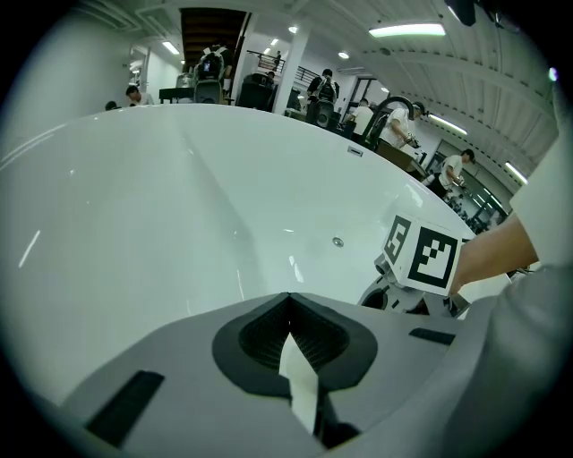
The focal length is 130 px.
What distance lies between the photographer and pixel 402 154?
1.052m

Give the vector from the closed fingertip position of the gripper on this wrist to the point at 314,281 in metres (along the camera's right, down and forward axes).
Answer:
(0.097, 0.146, 0.385)

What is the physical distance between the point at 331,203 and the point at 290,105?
9.355ft

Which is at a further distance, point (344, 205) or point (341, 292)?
point (344, 205)

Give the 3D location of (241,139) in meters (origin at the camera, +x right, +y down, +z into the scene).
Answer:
(-0.143, -0.279, 0.364)

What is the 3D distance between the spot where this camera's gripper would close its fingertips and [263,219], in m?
0.467

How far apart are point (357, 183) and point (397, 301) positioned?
0.659 metres

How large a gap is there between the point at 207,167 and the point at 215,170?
0.089ft

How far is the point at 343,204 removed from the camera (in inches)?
27.10

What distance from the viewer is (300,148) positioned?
0.448 m

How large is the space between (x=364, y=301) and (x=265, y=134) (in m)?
0.504

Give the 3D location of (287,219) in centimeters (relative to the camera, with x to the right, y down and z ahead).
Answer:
(0.2, -4.4, 60.1)

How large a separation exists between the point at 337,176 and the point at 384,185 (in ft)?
1.406

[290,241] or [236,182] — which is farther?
[290,241]

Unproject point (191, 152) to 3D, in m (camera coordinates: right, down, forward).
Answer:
(-0.288, -0.231, 0.323)

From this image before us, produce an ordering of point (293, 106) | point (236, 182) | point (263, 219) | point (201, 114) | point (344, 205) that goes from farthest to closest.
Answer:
point (293, 106)
point (344, 205)
point (263, 219)
point (236, 182)
point (201, 114)

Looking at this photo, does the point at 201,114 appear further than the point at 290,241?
No

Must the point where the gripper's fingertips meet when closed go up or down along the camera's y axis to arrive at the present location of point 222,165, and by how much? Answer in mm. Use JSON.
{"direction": "up", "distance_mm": 257}

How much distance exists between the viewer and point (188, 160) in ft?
1.066

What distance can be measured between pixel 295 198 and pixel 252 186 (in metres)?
0.190

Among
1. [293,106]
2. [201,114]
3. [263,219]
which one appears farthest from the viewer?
[293,106]

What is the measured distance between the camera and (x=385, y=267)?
155 mm

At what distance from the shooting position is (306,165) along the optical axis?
49.5cm

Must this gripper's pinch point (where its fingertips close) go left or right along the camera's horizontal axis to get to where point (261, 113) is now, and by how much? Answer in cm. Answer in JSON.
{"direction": "left", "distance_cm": 8.7}

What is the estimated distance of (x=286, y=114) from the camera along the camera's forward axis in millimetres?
2132

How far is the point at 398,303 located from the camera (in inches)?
4.69

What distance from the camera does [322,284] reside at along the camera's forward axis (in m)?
0.498
